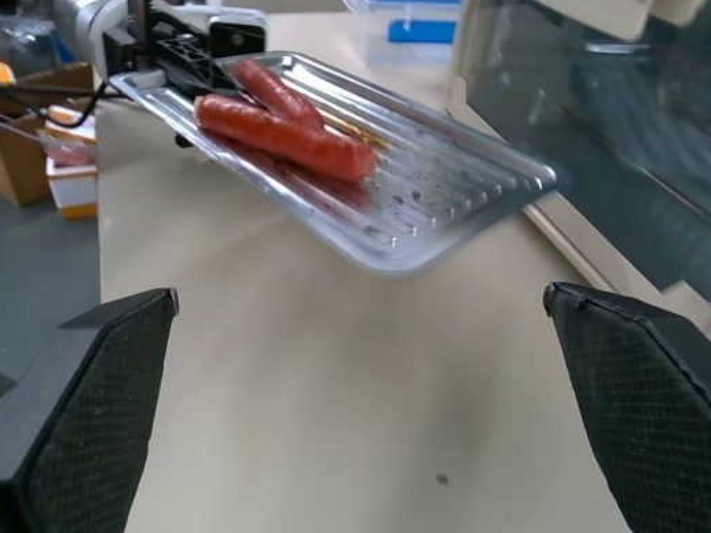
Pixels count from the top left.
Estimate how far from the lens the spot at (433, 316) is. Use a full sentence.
The photo places the spot at (433, 316) at a depth of 0.291 meters.
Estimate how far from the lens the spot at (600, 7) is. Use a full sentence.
The photo places the spot at (600, 7) at a depth of 0.229 meters.
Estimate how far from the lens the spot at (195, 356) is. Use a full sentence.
The photo places the spot at (195, 356) at a depth of 0.257 meters.
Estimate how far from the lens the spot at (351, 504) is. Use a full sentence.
The photo places the spot at (351, 504) at a depth of 0.206 meters.
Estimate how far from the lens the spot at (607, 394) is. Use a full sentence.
The photo places the spot at (607, 394) at a depth of 0.083 meters.
